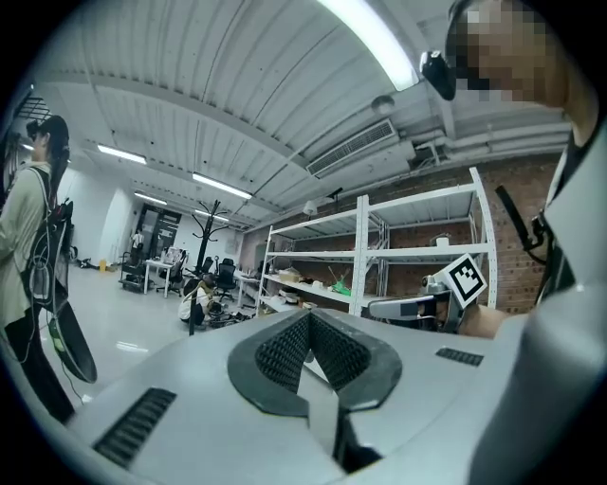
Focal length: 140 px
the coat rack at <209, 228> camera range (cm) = 120
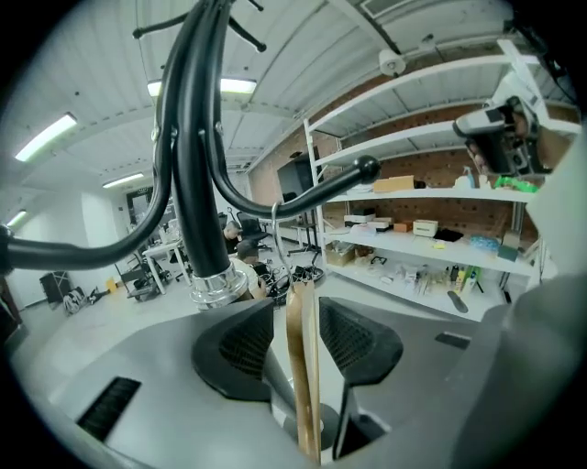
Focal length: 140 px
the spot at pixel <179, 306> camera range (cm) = 142
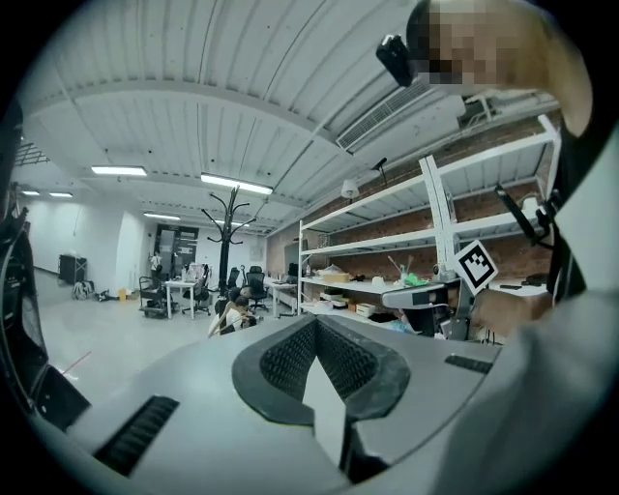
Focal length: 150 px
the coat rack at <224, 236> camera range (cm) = 87
